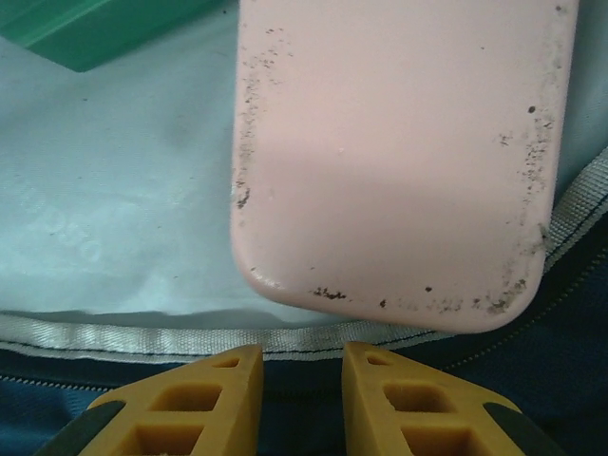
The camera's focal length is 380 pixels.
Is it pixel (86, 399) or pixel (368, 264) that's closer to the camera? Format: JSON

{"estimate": "pixel (368, 264)"}

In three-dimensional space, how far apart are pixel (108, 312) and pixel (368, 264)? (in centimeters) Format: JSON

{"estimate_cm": 8.9}

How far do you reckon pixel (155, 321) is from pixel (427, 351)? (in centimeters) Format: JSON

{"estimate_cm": 8.1}

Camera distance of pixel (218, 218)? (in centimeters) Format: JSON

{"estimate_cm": 11.4}

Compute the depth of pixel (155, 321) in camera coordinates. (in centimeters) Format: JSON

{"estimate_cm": 11.7}

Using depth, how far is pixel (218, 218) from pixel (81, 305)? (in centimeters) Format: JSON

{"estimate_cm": 5.4}

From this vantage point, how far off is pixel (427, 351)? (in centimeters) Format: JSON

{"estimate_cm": 10.1}

